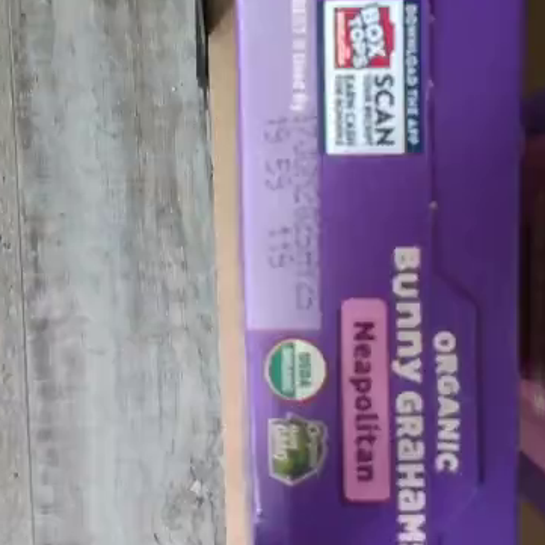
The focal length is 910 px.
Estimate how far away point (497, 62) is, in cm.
14.6
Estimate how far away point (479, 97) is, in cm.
14.6
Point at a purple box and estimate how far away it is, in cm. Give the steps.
Position in the image: (381, 141)
Edge pixels: (243, 274), (517, 274)
Size in pixels = 517 - 243 = 274 px
Real size ≈ 4.4 cm
Distance from the camera = focal length * real size / size in pixels = 910 * 4.4 / 274 = 14.6 cm
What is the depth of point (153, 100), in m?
0.42
